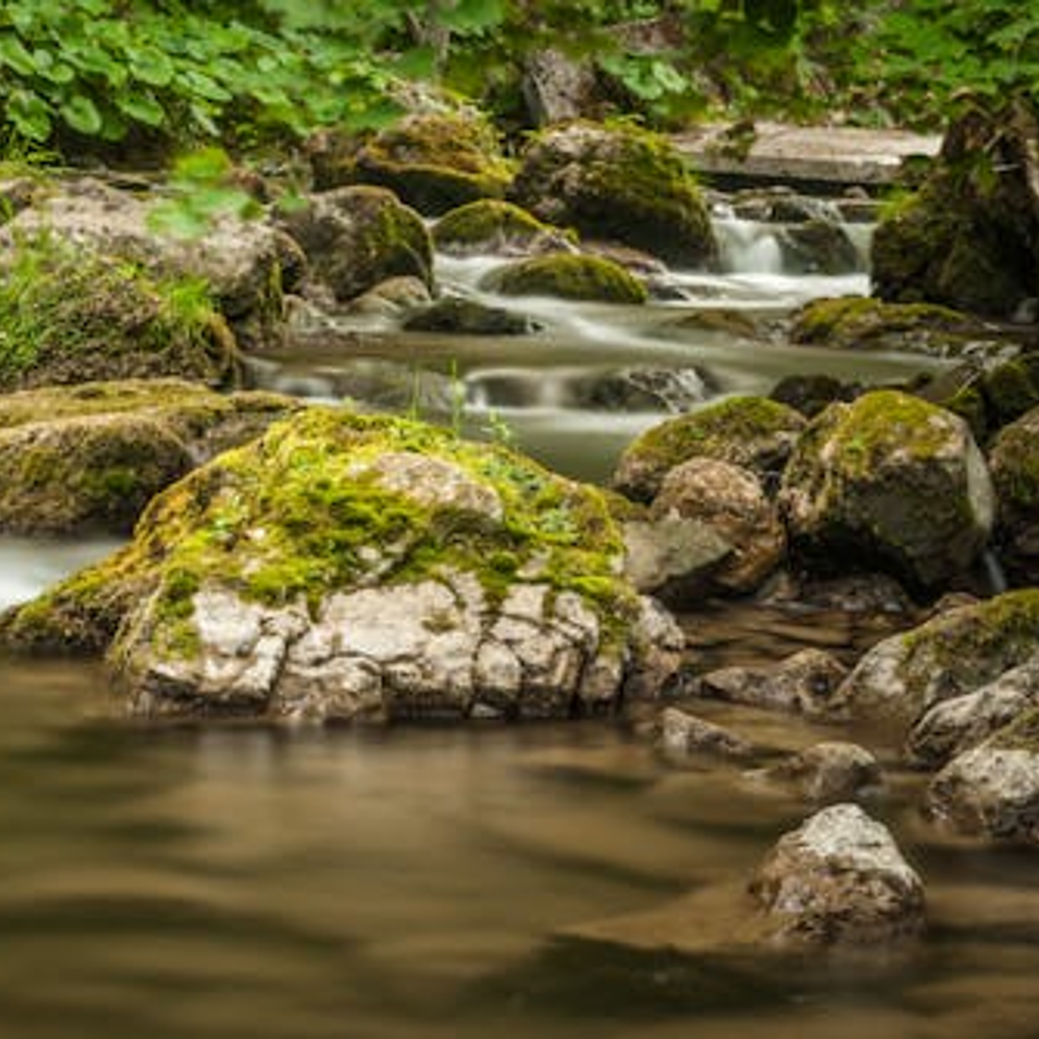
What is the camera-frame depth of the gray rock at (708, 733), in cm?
577.7
